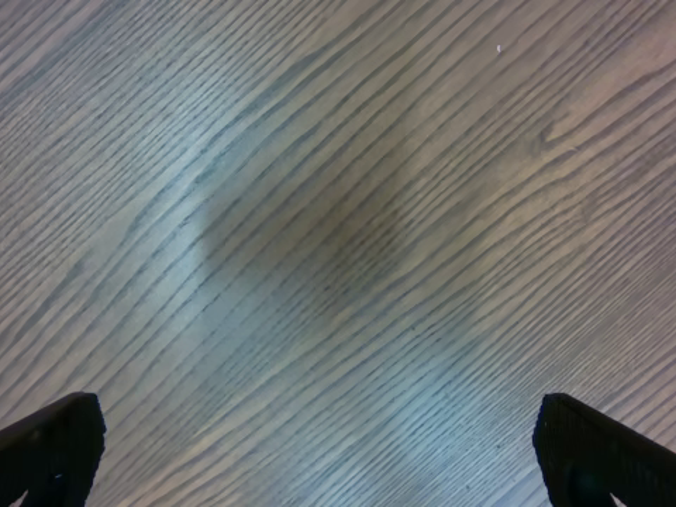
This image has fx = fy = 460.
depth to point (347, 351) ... 0.274 metres
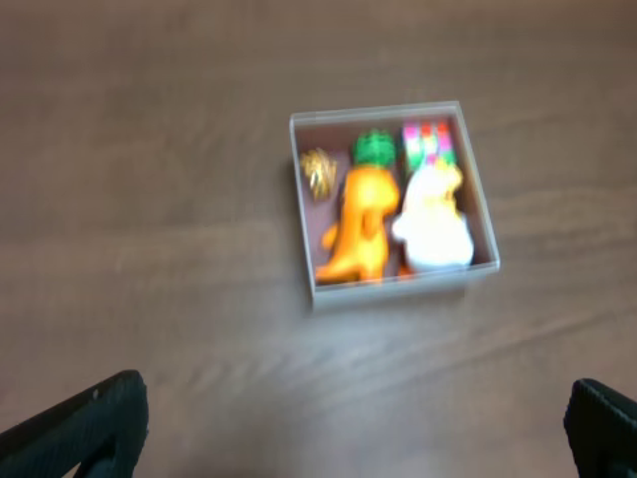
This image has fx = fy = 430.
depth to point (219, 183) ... 0.536 metres
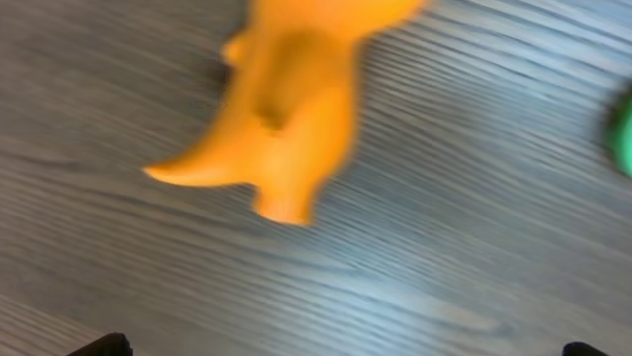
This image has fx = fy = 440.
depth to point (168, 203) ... 0.264 metres
